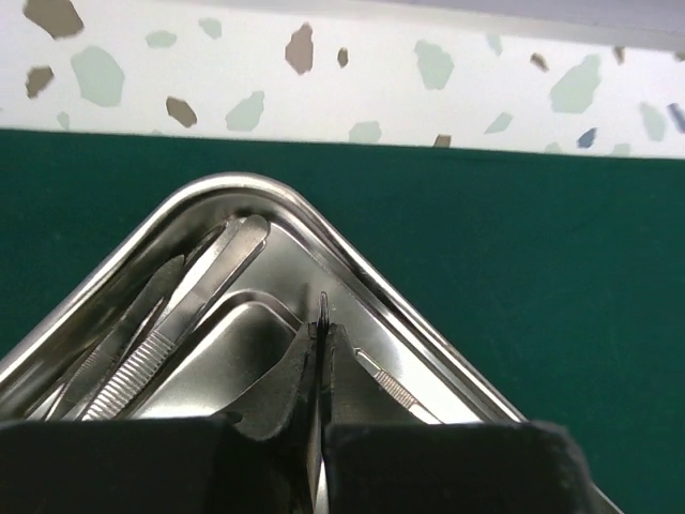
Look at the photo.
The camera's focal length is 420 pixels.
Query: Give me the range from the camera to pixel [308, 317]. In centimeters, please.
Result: Approximately 17.1cm.
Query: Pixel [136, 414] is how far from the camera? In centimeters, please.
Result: Approximately 15.8cm.
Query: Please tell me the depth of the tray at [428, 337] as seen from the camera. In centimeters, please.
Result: Approximately 17.3cm.
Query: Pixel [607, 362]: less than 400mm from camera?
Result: Yes.
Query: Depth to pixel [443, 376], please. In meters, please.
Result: Approximately 0.180m.
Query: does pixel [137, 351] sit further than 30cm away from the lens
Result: No.
